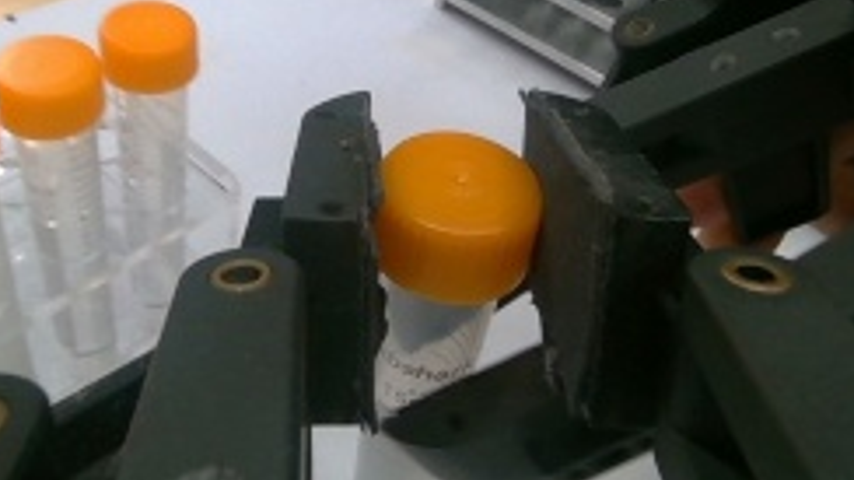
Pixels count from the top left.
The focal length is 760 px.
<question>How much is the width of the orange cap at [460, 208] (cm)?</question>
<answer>roughly 1.9 cm</answer>
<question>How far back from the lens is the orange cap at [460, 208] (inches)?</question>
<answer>roughly 3.8 in</answer>
